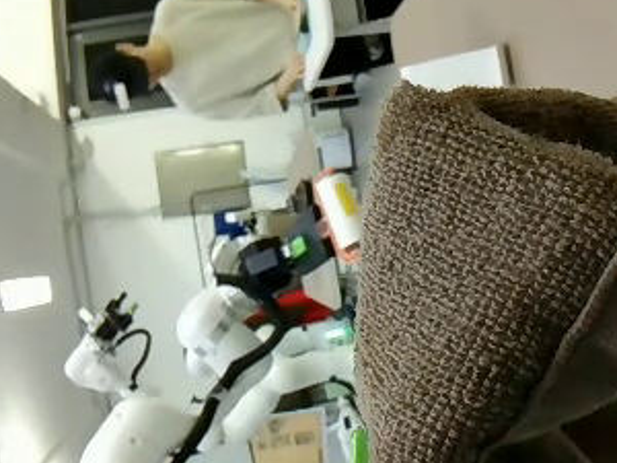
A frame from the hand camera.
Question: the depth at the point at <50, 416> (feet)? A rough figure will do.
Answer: 15 ft

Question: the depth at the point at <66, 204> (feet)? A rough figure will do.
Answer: 19 ft

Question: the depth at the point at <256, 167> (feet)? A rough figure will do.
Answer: 20 ft

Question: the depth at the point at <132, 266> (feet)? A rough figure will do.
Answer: 20 ft

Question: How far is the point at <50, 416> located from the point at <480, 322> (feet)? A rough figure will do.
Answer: 16 ft

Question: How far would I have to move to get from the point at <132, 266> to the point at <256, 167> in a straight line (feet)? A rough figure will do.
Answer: 4 ft

